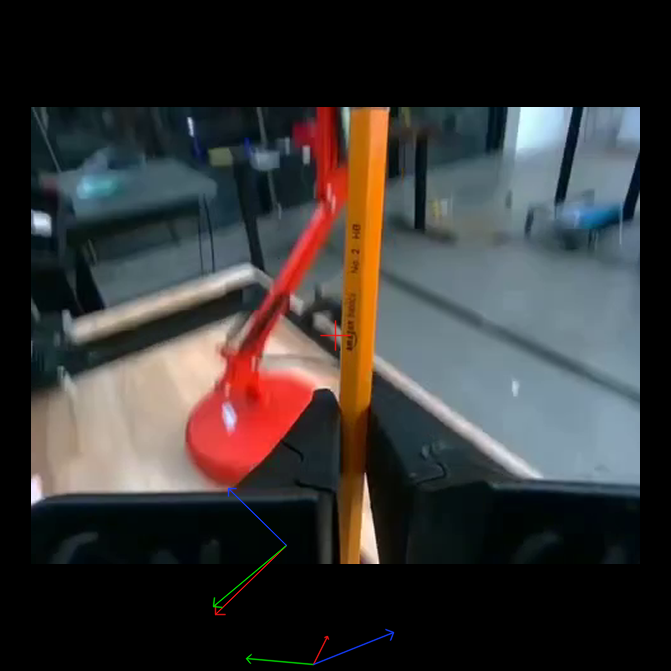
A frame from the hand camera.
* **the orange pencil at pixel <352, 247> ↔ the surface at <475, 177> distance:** 4.87 metres.
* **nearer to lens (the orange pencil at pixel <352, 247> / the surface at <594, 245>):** The orange pencil at pixel <352, 247>.
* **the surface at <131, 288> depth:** 2.84 metres.
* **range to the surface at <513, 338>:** 2.05 metres.
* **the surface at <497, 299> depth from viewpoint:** 2.38 metres.
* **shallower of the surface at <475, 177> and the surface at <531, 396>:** The surface at <531, 396>.
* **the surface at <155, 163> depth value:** 1.14 metres.
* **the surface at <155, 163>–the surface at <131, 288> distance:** 1.95 metres.
